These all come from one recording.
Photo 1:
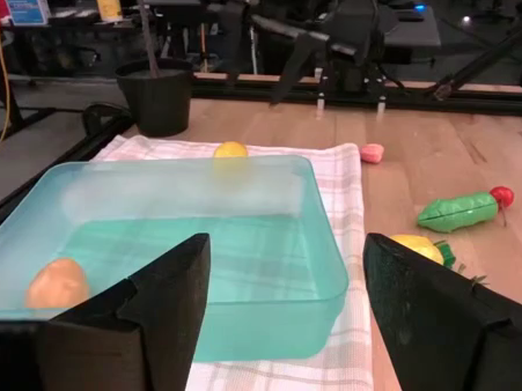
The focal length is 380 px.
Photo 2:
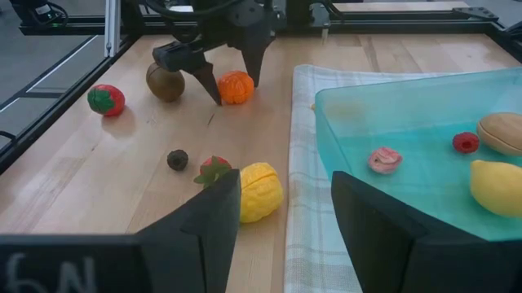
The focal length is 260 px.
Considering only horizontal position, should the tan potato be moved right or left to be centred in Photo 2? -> left
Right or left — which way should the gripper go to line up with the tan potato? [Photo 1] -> left
